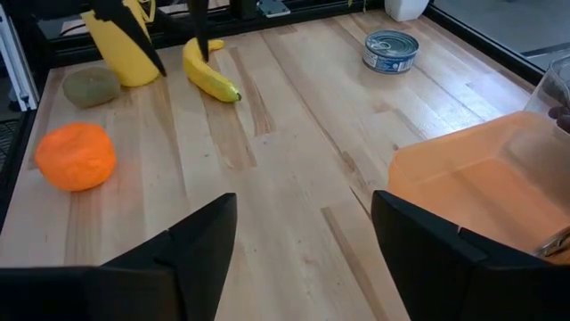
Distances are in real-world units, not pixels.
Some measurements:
distance from the spot at pixel (347, 235) to the spot at pixel (255, 14) is roughly 0.464 m
Of the spot at pixel (394, 19) and the spot at pixel (536, 110), the one farther from the camera is the spot at pixel (394, 19).
Between the spot at pixel (234, 277) and the spot at pixel (255, 14), the one more in the foreground is the spot at pixel (234, 277).
